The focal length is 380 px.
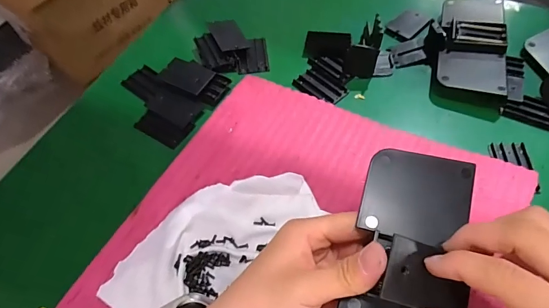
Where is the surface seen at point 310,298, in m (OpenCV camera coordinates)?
(0.020, 0.081, 0.205)

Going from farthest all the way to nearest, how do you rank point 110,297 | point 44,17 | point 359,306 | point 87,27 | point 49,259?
point 87,27, point 44,17, point 49,259, point 110,297, point 359,306

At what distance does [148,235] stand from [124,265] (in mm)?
30

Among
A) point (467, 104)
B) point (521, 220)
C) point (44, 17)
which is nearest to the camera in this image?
point (521, 220)

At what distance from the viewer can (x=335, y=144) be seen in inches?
14.51

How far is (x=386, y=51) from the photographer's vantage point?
434 millimetres

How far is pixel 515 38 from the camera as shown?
1.450ft

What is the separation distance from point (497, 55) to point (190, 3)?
0.37m

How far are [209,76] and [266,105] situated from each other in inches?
2.89

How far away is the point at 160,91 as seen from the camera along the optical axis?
1.365 ft

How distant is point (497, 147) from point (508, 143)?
1.2 cm

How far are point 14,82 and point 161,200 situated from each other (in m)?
1.40

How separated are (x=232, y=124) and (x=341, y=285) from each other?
22.7 centimetres

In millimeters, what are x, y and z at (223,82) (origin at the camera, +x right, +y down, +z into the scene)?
(-54, -77, 419)

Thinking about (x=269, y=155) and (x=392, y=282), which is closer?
(x=392, y=282)

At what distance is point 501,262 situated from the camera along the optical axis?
0.17 m

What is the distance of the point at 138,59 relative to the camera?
0.45 metres

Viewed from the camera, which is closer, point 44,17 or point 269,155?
point 269,155

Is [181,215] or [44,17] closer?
[181,215]

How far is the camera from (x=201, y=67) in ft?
1.41

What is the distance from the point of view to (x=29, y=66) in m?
1.40

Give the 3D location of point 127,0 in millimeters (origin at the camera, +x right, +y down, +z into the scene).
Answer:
(-522, -549, 1448)

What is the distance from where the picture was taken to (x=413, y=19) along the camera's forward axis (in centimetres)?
45.5
